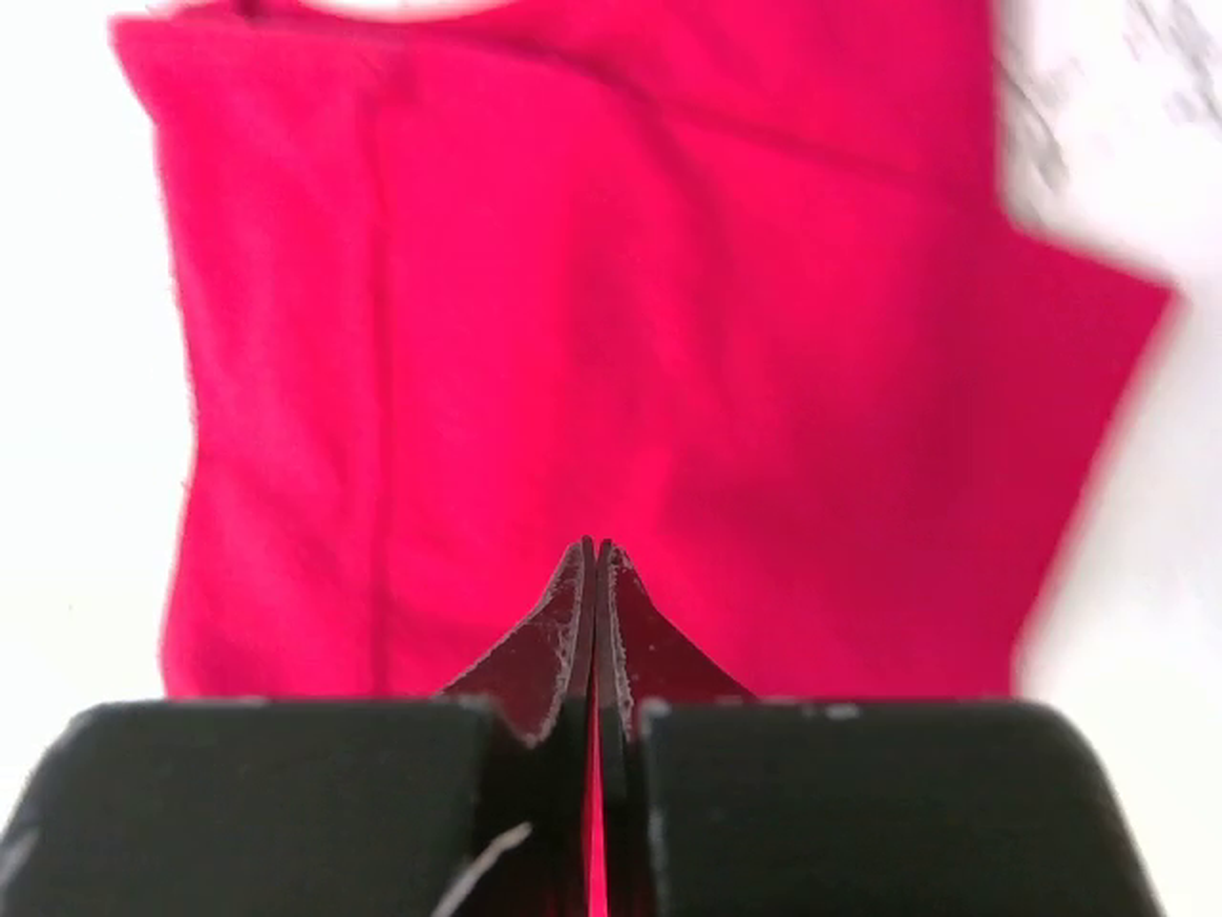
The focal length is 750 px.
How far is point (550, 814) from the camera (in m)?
0.050
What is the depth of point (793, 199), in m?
0.162
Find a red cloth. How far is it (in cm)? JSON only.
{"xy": [669, 277], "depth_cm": 17.1}
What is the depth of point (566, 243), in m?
0.177
